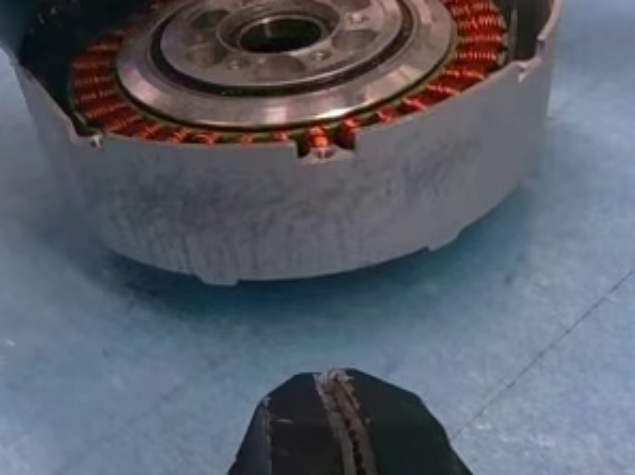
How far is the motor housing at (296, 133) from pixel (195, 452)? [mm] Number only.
52

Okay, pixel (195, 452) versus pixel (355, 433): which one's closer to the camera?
pixel (355, 433)

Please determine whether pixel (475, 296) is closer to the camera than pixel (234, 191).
no

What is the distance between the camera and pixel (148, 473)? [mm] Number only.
125

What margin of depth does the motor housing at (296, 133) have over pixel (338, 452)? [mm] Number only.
56

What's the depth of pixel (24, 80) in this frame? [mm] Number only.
143

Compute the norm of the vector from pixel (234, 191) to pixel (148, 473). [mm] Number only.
45

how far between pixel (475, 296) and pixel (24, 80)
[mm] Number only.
86

